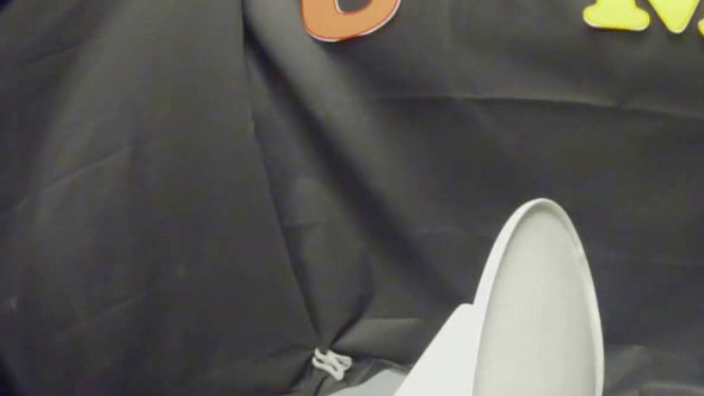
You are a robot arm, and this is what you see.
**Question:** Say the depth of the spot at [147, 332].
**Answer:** 87.0 centimeters

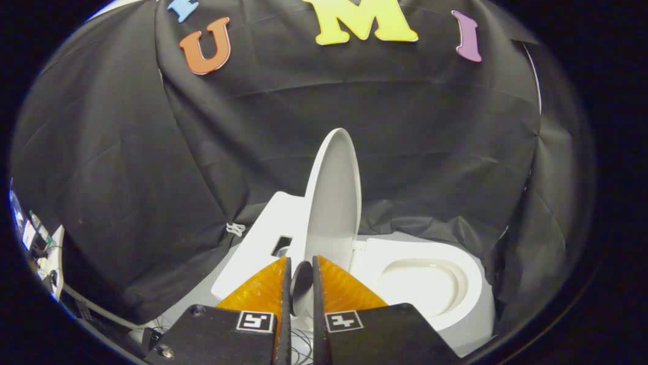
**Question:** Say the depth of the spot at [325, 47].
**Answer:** 61.3 centimeters

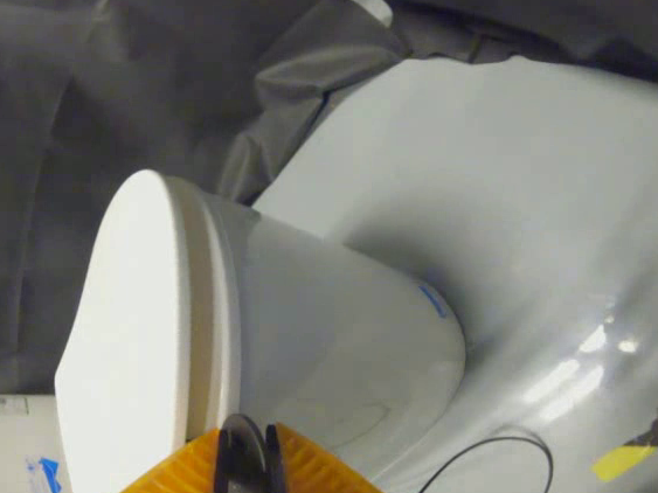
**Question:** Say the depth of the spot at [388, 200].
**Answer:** 62.9 centimeters

